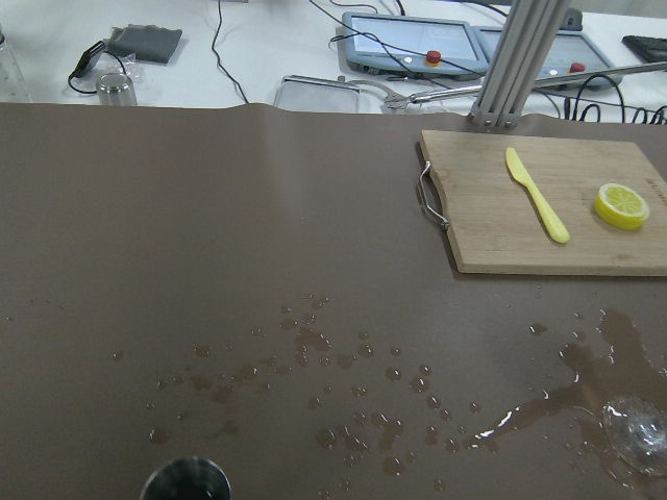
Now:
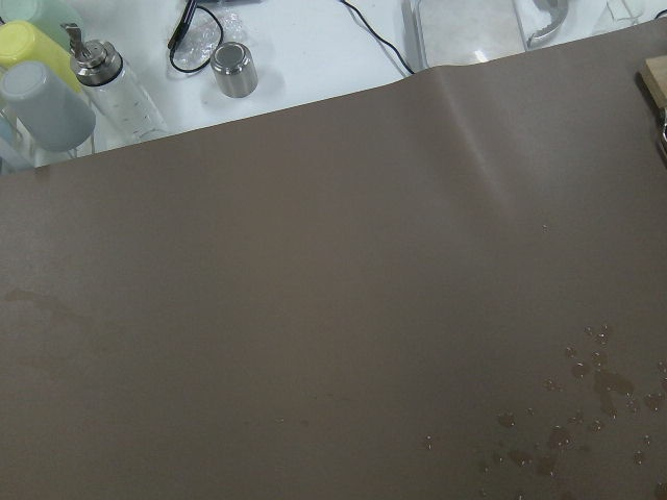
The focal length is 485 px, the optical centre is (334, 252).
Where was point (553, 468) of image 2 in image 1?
[229, 397]
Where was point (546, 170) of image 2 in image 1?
[321, 185]
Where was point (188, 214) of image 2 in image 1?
[2, 152]
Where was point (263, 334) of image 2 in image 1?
[12, 246]
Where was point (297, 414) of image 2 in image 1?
[6, 310]
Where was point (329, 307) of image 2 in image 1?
[86, 238]
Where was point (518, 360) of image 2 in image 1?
[236, 307]
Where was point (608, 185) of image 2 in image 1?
[367, 204]
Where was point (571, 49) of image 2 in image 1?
[373, 118]
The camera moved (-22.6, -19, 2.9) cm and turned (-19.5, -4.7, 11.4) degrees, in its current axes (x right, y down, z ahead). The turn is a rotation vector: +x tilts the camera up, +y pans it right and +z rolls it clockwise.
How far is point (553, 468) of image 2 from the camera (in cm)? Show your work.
Same point in image 1: (229, 397)
Lens distortion: small
Without the rotation = (229, 397) rotated by (19.5, 4.7, -11.4) degrees = (287, 241)
Parallax in x = 287 - 553 = -266 px
Pixels from centre = 287 - 334 = -47 px
Depth = (focal length * move right - pixels from centre * move ahead) / parallax = (485 * (-22.6) - (-47) * 2.9) / (-266) = (-10961 - (-136.3)) / (-266) = -10824.7 / (-266) = 40.7 cm
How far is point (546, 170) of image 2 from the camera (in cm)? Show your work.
Same point in image 1: (321, 185)
Lens distortion: small
Without the rotation = (321, 185) rotated by (19.5, 4.7, -11.4) degrees = (329, 2)
Parallax in x = 329 - 546 = -217 px
Pixels from centre = 329 - 334 = -5 px
Depth = (focal length * move right - pixels from centre * move ahead) / parallax = (485 * (-22.6) - (-5) * 2.9) / (-217) = (-10961 - (-14.5)) / (-217) = -10946.5 / (-217) = 50.4 cm
